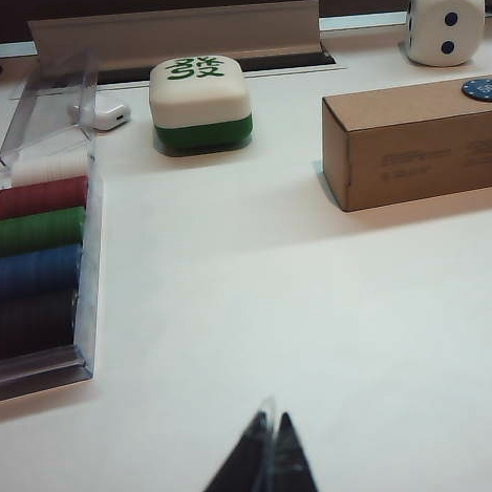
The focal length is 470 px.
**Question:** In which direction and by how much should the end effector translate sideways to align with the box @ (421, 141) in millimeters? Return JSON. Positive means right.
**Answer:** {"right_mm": 82}

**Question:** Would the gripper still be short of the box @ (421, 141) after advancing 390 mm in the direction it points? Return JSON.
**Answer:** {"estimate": false}

